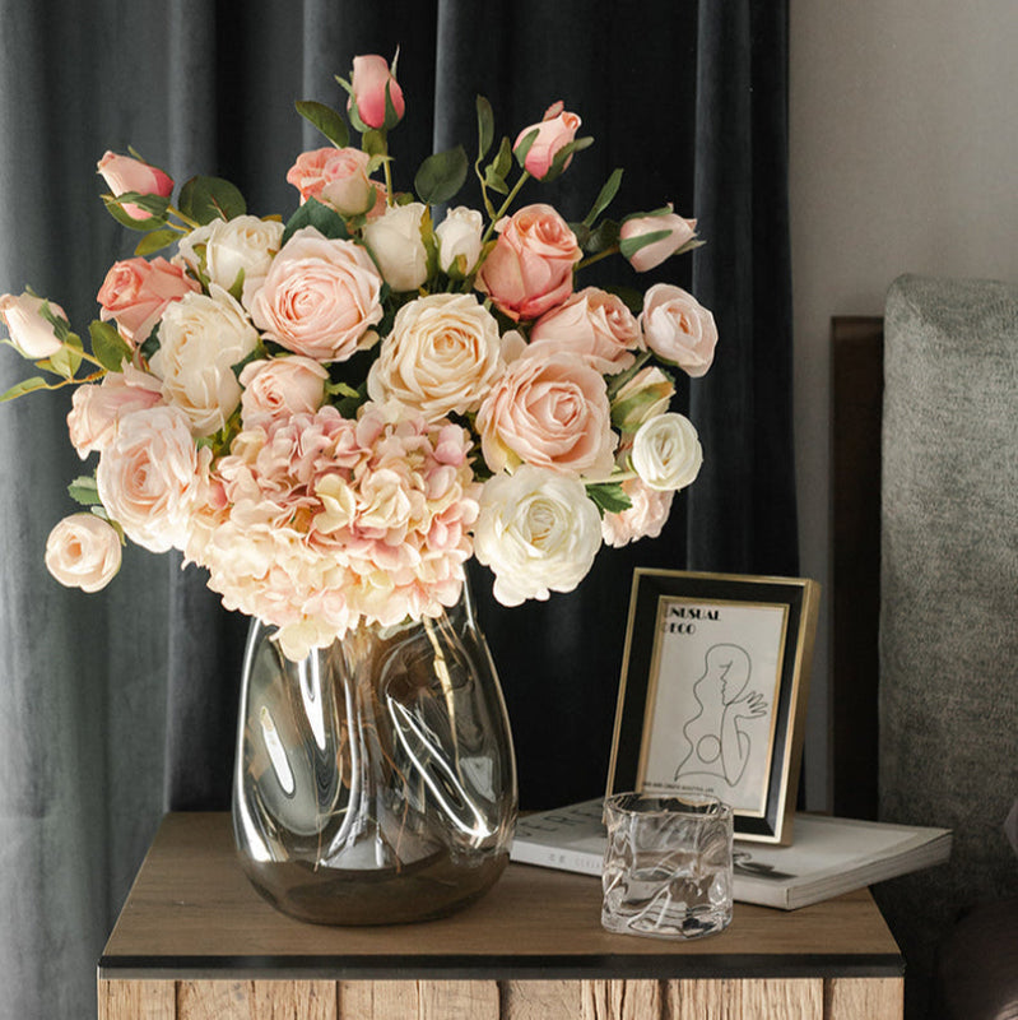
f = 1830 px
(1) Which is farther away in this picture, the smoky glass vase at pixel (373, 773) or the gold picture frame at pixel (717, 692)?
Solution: The gold picture frame is the farther one.
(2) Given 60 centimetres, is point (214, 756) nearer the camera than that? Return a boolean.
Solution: false
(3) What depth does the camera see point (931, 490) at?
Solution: Approximately 140.4 centimetres.
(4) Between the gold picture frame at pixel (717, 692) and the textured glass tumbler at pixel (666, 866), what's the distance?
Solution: It comes to 19.8 centimetres.
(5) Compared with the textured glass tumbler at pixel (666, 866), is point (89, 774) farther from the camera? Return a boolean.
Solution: true
